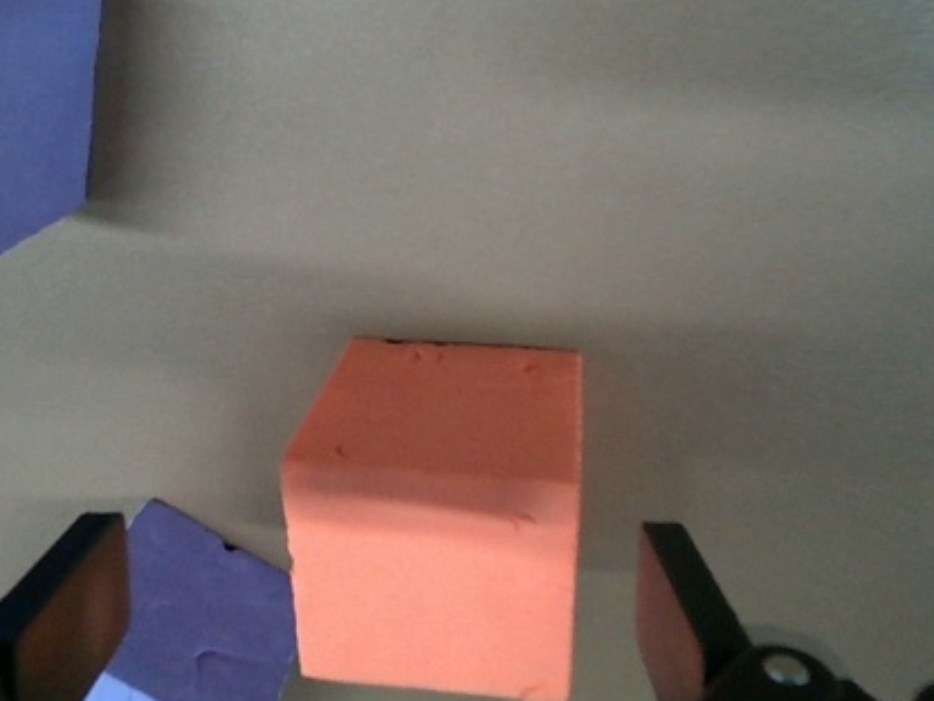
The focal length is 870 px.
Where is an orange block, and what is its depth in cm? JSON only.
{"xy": [434, 461], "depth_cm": 18.1}
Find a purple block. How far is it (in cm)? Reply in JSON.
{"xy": [209, 648], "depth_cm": 23.3}
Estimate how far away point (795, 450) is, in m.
0.230
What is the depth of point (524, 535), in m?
0.179
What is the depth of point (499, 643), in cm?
18.9
